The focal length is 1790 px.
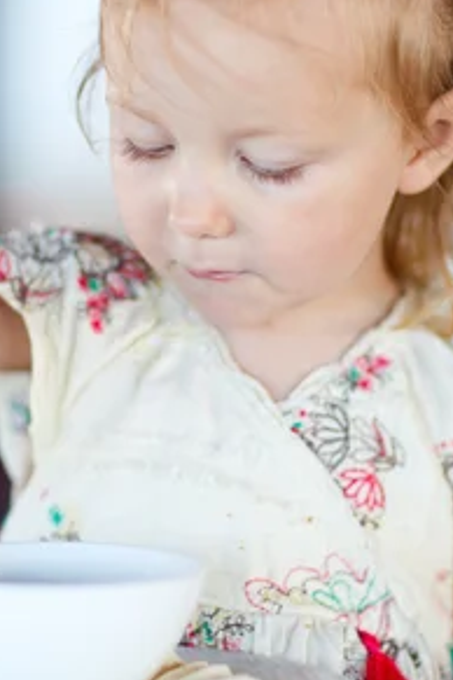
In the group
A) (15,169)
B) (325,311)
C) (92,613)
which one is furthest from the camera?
(15,169)

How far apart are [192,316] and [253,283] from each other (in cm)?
16

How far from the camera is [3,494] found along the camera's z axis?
1.36m

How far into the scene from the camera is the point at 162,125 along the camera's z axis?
3.67 ft

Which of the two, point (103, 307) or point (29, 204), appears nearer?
point (103, 307)

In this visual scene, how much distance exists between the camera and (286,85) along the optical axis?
111cm

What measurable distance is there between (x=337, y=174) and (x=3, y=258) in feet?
0.97

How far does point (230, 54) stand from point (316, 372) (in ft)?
0.99

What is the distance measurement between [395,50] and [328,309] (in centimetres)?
24

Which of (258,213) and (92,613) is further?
(258,213)

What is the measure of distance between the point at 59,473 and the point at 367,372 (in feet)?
0.79

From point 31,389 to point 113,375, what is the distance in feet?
0.20

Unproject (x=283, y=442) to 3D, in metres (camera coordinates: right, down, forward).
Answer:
(0.04, 0.07, 1.28)

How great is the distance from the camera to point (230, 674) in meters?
0.88

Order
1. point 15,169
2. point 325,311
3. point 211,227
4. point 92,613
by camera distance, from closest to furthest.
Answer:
point 92,613, point 211,227, point 325,311, point 15,169

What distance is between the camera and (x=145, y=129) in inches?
44.7

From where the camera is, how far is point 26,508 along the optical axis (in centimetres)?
130

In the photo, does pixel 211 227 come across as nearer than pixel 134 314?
Yes

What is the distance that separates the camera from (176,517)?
49.4 inches

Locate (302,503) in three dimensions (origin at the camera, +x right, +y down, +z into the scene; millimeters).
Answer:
(53, 115, 1261)

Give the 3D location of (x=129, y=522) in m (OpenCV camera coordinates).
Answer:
(-0.07, 0.13, 1.26)

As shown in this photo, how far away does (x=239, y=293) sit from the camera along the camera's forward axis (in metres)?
1.22

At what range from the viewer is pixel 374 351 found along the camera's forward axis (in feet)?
4.41
